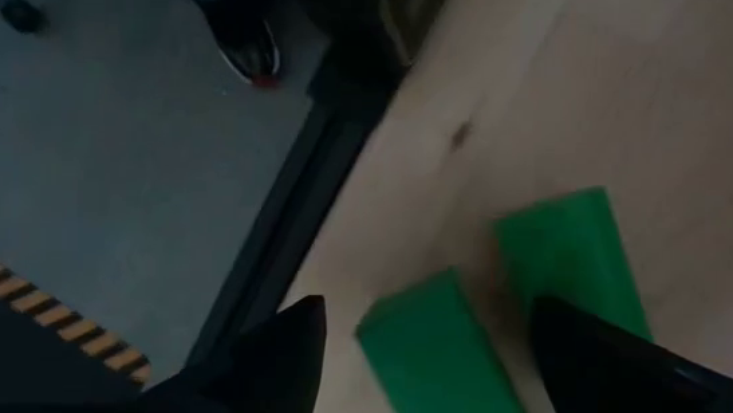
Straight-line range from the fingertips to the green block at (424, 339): 8 millimetres.
